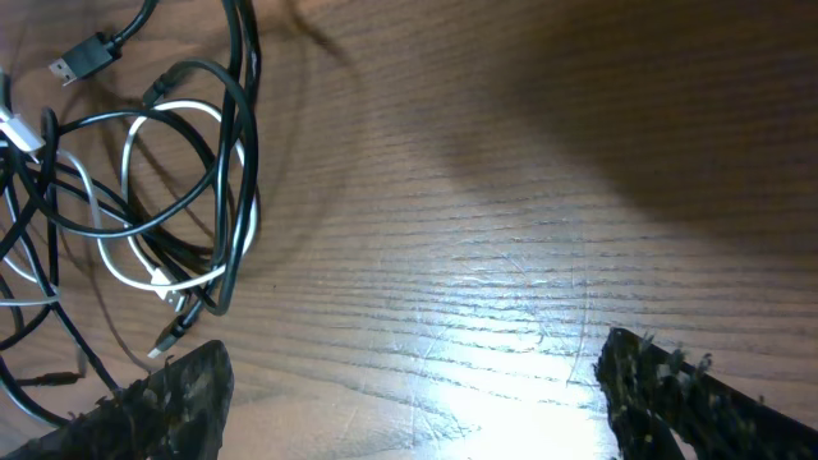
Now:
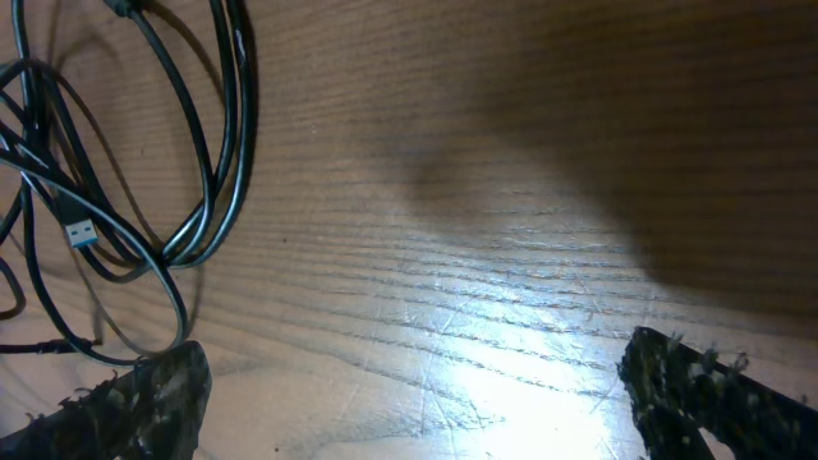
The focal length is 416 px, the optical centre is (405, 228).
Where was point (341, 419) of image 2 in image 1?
[344, 437]
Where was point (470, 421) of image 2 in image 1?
[453, 431]
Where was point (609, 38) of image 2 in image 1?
[537, 123]
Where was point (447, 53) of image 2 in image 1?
[416, 132]
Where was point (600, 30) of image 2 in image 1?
[530, 117]
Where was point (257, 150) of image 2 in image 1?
[262, 209]
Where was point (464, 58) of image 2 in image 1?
[429, 136]
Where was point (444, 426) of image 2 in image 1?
[431, 437]
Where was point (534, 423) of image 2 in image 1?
[505, 429]
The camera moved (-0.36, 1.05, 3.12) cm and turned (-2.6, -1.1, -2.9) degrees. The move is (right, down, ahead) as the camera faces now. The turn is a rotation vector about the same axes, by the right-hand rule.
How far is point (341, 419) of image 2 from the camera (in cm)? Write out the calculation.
Same point in image 1: (344, 437)
Lens distortion: small
With the camera's turn undone = (344, 437) rotated by (2.6, 1.1, 2.9) degrees = (344, 410)
Disparity in y = 410 - 419 = -9 px, too small to triangulate
Depth ~ 17.5 cm
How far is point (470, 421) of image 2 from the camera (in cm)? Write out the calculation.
Same point in image 1: (453, 431)
Lens distortion: small
With the camera's turn undone = (453, 431) rotated by (2.6, 1.1, 2.9) degrees = (450, 411)
Disparity in x = 450 - 470 = -20 px
Pixels from centre = 450 - 405 = 45 px
Depth = (focal length * move right - pixels from centre * move ahead) / disparity = (416 * (-0.36) - 45 * 3.12) / (-20) = (-149.76 - 140.4) / (-20) = -290.16 / (-20) = 14.5 cm
